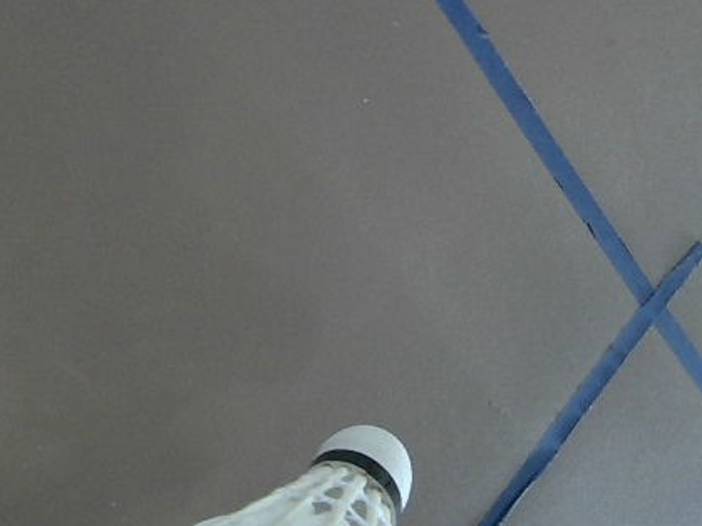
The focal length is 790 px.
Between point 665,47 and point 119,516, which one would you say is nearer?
point 119,516

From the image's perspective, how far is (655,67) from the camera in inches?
12.64

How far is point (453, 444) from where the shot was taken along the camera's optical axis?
0.28 m

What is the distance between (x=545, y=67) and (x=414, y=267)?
0.09 metres

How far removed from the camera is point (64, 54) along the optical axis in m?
0.21

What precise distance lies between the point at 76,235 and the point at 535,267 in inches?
6.45

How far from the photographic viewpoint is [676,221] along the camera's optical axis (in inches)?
12.97

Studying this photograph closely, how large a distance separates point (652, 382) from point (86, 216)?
233 millimetres

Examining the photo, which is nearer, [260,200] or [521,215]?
[260,200]

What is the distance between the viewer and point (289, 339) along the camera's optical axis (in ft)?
0.81

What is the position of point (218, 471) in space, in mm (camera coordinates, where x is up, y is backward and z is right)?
(-63, -237, -40)

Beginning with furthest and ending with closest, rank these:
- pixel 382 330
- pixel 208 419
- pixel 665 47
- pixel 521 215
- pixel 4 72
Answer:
pixel 665 47, pixel 521 215, pixel 382 330, pixel 208 419, pixel 4 72

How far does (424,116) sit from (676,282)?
0.452ft

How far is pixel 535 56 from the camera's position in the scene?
29.2 centimetres

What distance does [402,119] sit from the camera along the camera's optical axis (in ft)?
0.87

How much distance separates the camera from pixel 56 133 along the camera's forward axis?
214 mm

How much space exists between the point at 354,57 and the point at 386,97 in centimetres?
1.7

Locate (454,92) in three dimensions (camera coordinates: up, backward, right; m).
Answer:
(0.059, -0.275, 0.036)

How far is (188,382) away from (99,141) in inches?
2.91

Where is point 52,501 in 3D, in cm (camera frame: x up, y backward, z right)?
(-6.6, -21.5, -8.2)

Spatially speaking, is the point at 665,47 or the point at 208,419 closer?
the point at 208,419

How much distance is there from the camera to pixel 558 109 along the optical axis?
0.30 meters

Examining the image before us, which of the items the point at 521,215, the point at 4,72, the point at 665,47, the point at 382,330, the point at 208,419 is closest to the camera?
the point at 4,72
